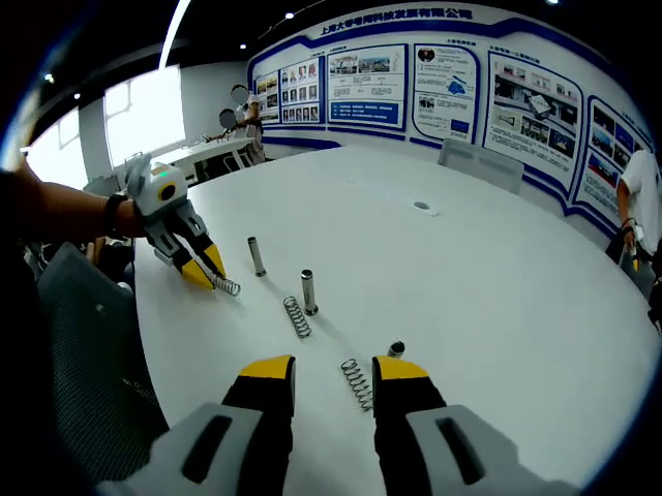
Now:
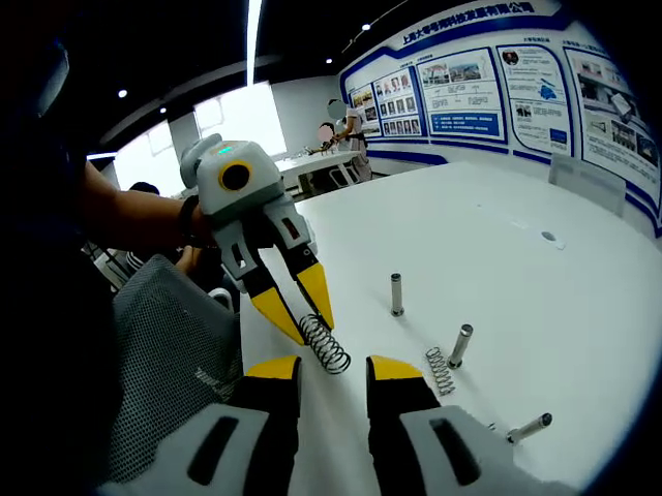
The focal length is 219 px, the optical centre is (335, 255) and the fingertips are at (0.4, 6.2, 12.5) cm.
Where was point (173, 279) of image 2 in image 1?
[85, 269]
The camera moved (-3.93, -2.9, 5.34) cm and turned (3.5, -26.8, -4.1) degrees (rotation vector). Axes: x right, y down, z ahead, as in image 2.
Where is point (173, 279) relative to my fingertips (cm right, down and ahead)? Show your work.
Match in image 1: (85, 269)
Lens distortion: too large to triangulate
Depth: about 23.8 cm
Right of the camera: about -22.1 cm
Down from the camera: about 3.2 cm
From the fingertips = (right, down, depth) - fingertips = (-22.1, 3.2, 23.8) - (0.4, 6.2, 12.5) = (-22.5, -3.0, 11.3) cm
If I closed now, would that point be between the fingertips? no
